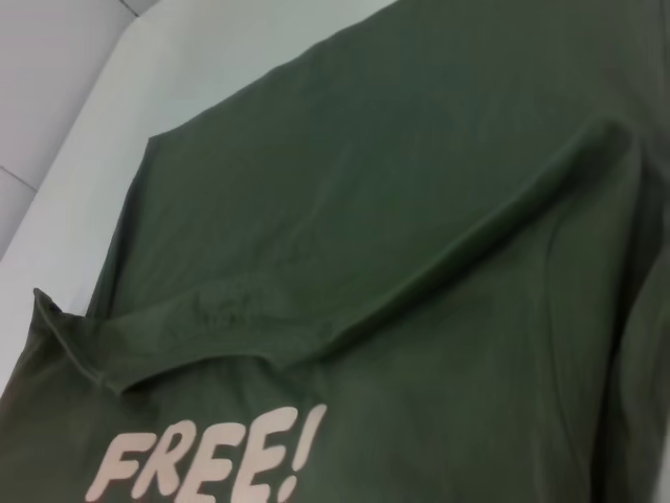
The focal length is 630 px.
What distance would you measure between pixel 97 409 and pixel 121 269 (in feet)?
0.497

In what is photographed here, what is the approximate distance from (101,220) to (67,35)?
19.12 inches

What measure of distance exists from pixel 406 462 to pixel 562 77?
0.225m

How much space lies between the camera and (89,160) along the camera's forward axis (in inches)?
33.07

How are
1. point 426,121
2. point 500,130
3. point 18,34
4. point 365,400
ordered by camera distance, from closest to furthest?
point 365,400 → point 500,130 → point 426,121 → point 18,34

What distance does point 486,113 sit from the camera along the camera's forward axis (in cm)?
37.7

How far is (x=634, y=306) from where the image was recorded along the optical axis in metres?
0.257

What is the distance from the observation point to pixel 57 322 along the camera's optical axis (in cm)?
52.7

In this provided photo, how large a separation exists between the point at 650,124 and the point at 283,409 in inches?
9.21

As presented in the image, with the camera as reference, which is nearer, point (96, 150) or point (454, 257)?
point (454, 257)

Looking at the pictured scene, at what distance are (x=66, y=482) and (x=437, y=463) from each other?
285mm

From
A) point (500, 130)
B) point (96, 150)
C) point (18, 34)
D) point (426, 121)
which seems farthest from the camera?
point (18, 34)

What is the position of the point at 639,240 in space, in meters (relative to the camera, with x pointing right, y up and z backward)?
(0.127, 0.006, -0.274)

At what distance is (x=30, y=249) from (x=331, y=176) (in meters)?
0.517

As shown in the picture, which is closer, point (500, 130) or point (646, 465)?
point (646, 465)

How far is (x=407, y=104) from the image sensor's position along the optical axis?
43.5 cm

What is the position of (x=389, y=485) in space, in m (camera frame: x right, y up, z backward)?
(0.021, -0.098, -0.270)

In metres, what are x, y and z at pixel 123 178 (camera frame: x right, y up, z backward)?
(-0.247, 0.086, -0.724)

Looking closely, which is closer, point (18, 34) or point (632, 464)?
point (632, 464)

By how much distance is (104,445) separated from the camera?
43.1cm

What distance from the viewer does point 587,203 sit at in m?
0.294

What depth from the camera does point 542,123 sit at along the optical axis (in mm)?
343

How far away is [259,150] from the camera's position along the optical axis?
539 millimetres
